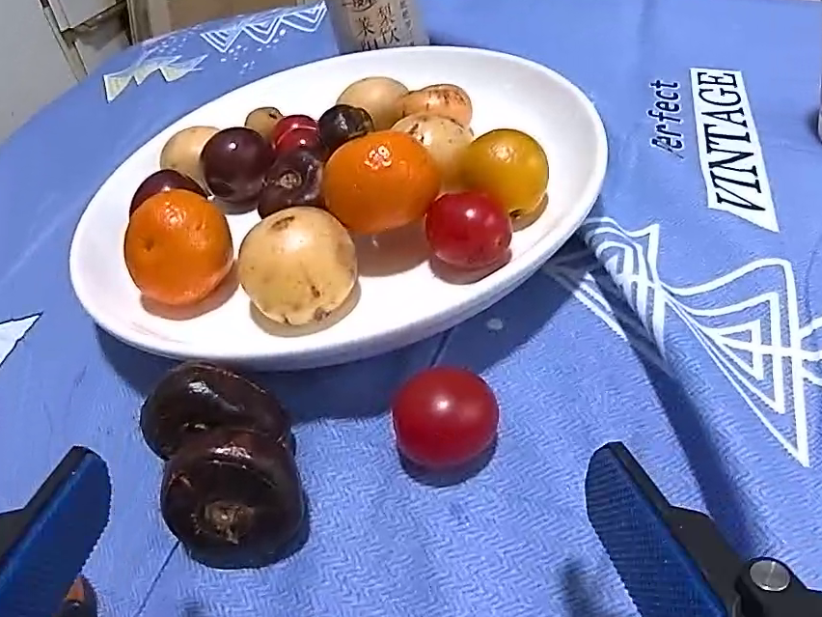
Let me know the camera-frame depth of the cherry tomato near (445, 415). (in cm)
Roughly 16.4 cm.
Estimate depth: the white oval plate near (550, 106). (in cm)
I'd estimate 27.5 cm.
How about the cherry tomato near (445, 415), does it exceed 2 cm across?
Yes.
